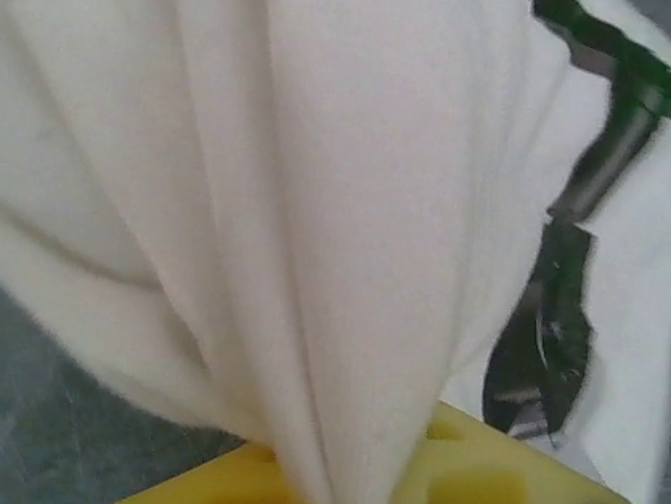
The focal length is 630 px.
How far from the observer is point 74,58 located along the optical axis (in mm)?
182

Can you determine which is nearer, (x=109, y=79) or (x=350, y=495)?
(x=350, y=495)

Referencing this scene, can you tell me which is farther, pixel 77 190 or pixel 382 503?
pixel 77 190

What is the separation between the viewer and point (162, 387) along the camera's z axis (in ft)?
0.639

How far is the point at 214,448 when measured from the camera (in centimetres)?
20.3

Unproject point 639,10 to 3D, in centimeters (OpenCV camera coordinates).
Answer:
(12.2, -9.7, 24.2)

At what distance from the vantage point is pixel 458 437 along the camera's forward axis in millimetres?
82

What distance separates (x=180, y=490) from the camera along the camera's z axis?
0.072m

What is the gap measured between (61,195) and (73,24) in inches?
1.98

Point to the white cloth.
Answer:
(329, 190)

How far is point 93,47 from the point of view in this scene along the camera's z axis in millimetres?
182

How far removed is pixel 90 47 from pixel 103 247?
0.193 feet

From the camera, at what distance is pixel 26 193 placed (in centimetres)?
18.5

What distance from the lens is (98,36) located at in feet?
0.599

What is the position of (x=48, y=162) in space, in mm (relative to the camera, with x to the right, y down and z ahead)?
(-84, -26, 186)

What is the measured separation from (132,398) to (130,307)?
0.092ft

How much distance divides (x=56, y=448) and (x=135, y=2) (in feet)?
0.439

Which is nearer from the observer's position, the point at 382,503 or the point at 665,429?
the point at 382,503
